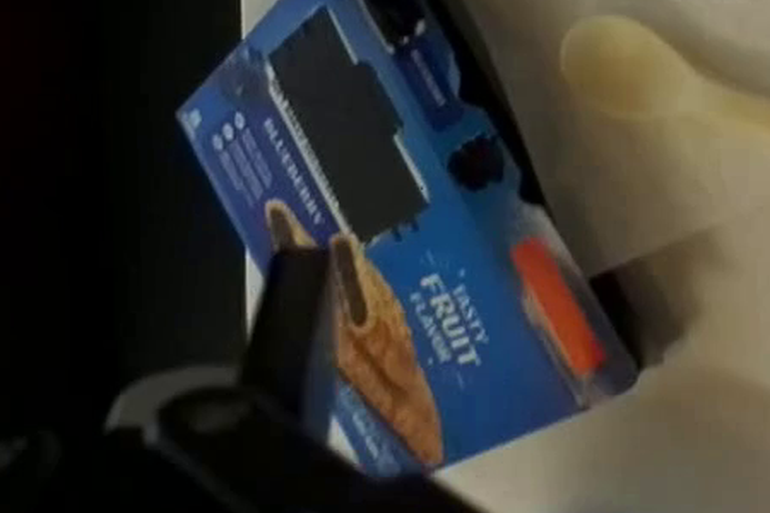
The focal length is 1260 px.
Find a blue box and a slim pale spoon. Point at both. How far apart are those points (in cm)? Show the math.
Blue box: pixel (356, 159), depth ≈ 49.7 cm
Slim pale spoon: pixel (621, 65), depth ≈ 44.2 cm
Difference in the image plane ≈ 10.2 cm
Depth difference = 49.7 − 44.2 = 5.5 cm
Distance = √(difference in the image plane² + depth difference²) = √(10.2² + 5.5²) = 11.6 cm
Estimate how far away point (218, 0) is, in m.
1.02
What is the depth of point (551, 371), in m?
0.46
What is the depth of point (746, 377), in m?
0.45
